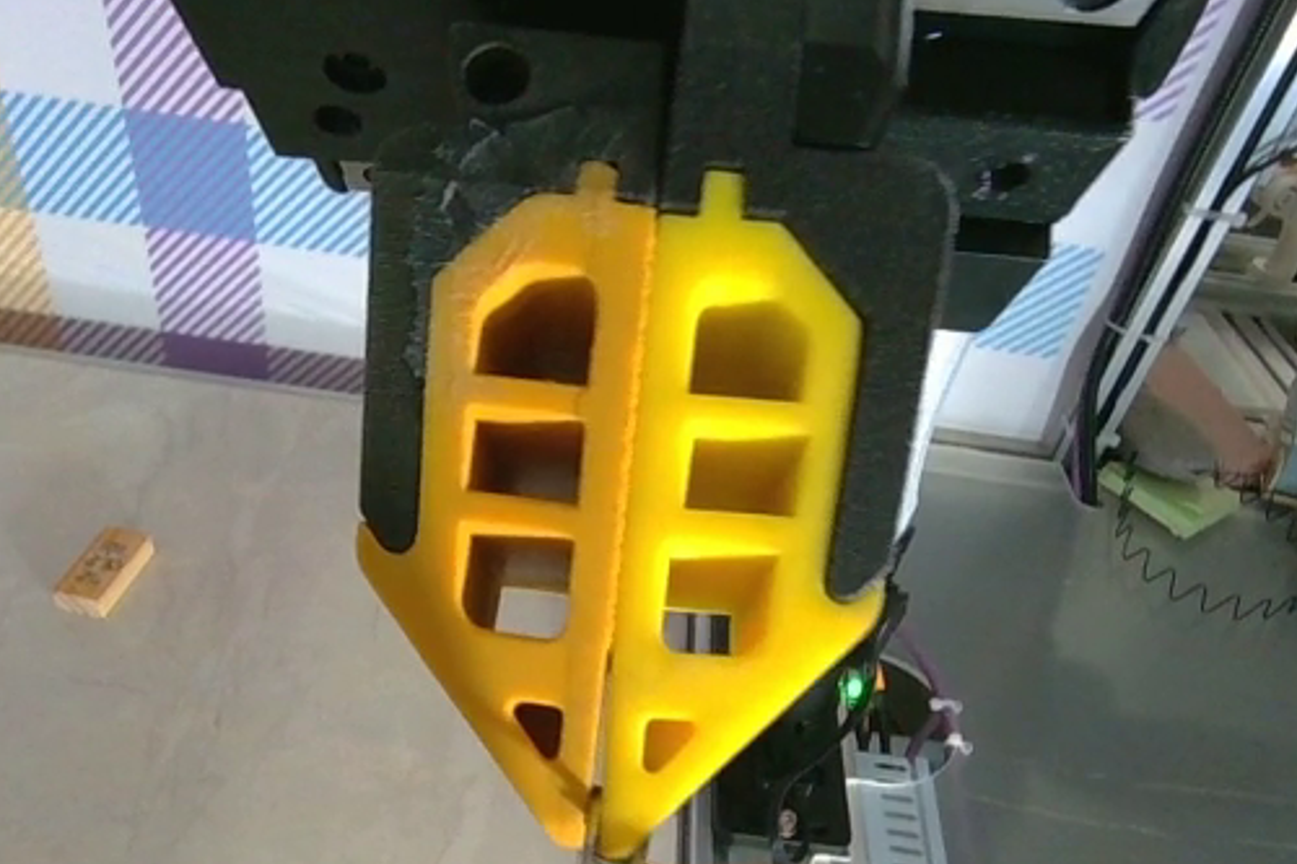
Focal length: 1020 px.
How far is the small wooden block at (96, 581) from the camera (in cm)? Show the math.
True size ≈ 6.2 cm
Edge pixels: (73, 611), (136, 532)
Size in pixels = √((136 − 73)² + (611 − 532)²) = 101 px
Depth = focal length × true size ÷ size in pixels = 1020 × 6.2 ÷ 101 = 62.6 cm
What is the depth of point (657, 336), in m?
0.091
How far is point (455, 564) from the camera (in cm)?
9.5
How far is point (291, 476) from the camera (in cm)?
69.2
